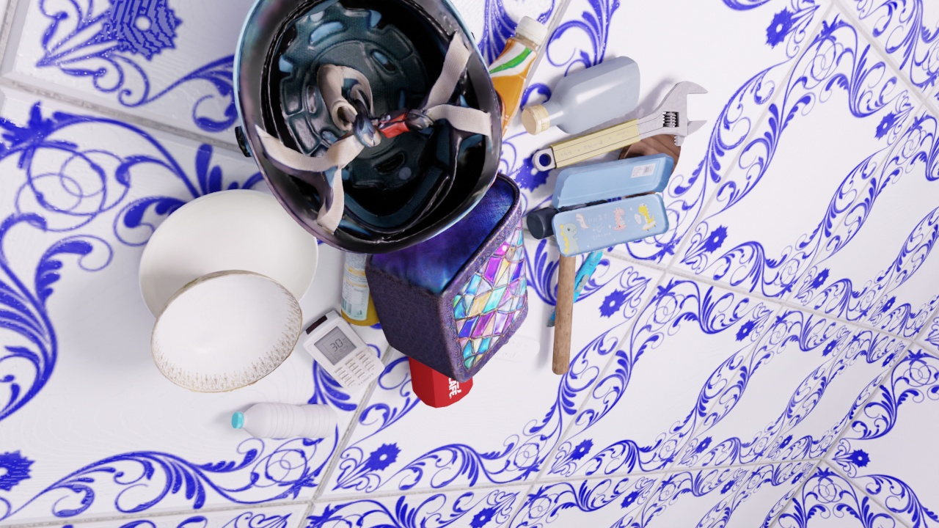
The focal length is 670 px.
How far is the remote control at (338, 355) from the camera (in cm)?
87.1
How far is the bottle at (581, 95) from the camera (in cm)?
84.9
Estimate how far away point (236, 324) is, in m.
0.65
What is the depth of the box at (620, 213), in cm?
94.3
